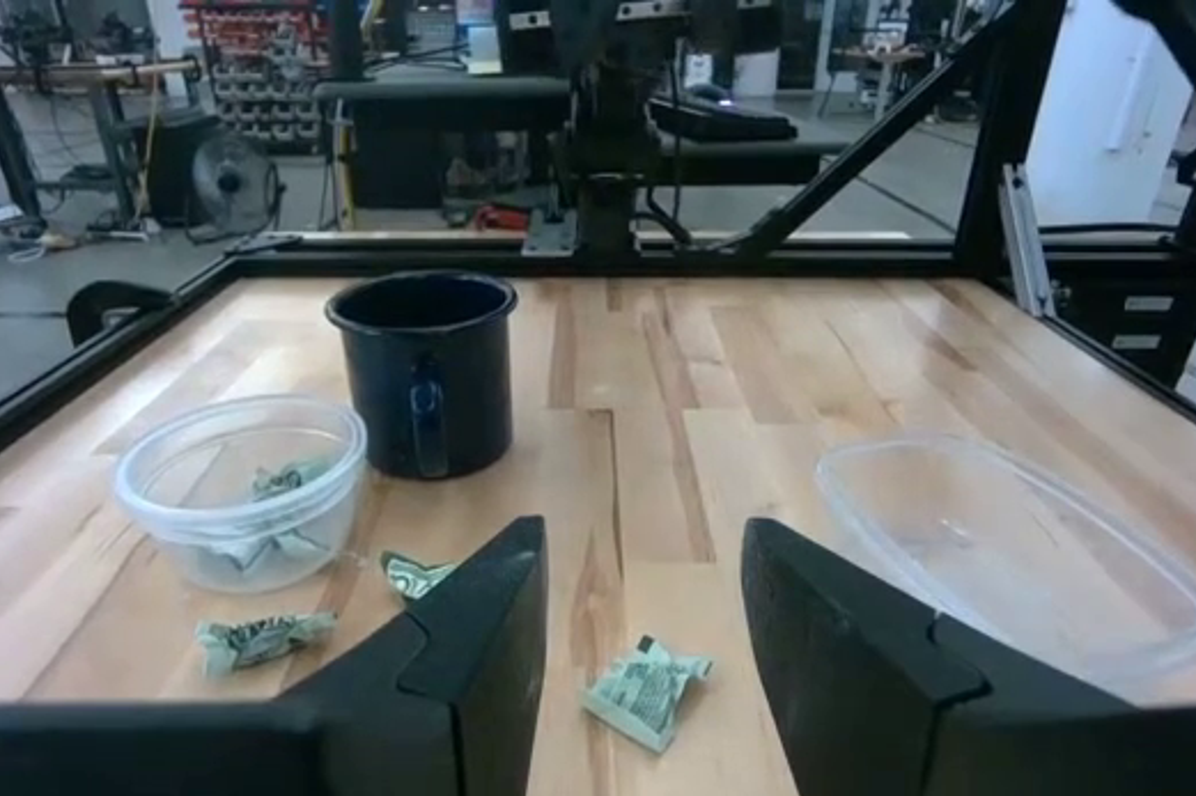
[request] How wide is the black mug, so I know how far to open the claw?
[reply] 8.6 cm
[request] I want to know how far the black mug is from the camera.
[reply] 38.6 cm
